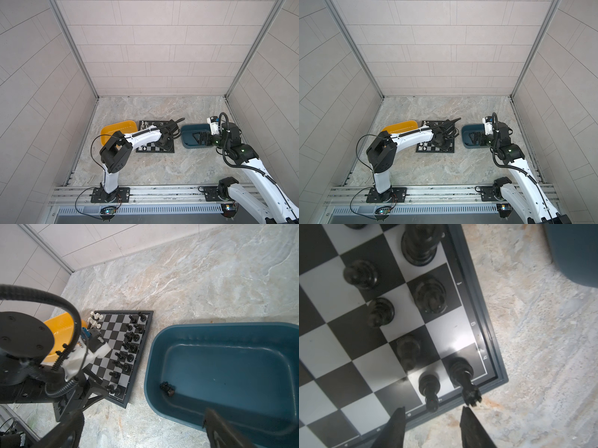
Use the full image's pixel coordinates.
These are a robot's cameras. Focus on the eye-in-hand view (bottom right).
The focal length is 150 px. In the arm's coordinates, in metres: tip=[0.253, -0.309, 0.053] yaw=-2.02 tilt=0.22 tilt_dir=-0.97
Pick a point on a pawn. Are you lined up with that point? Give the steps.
Pawn: at (429, 385)
Where the gripper would land: (429, 399)
Gap right in the image ≈ 0.001 m
Gap up in the image ≈ 0.005 m
Image right, in the arm's axes = (cos(yaw), sin(yaw)) = (cos(-2.02), sin(-2.02)) = (-0.434, -0.901)
Image up, in the arm's axes = (-sin(yaw), cos(yaw)) = (0.901, -0.434)
Move = gap right × image right + gap up × image up = 0.001 × (-0.434, -0.901) + 0.005 × (0.901, -0.434) = (0.004, -0.003) m
Target = tip + move = (0.253, -0.309) + (0.004, -0.003) = (0.257, -0.312) m
Distance to move = √(0.004² + (-0.003)²) = 0.005 m
Lined up (within 0.02 m)? 0.005 < 0.02, so yes
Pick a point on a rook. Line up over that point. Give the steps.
Rook: at (462, 371)
Where the gripper would land: (429, 399)
Gap right in the image ≈ 0.024 m
Gap up in the image ≈ 0.016 m
Image right, in the arm's axes = (cos(yaw), sin(yaw)) = (cos(-2.02), sin(-2.02)) = (-0.434, -0.901)
Image up, in the arm's axes = (-sin(yaw), cos(yaw)) = (0.901, -0.434)
Move = gap right × image right + gap up × image up = 0.024 × (-0.434, -0.901) + 0.016 × (0.901, -0.434) = (0.004, -0.029) m
Target = tip + move = (0.253, -0.309) + (0.004, -0.029) = (0.257, -0.338) m
Distance to move = √(0.004² + (-0.029)²) = 0.029 m
Already lined up (within 0.02 m)? 0.029 ≥ 0.02, so no
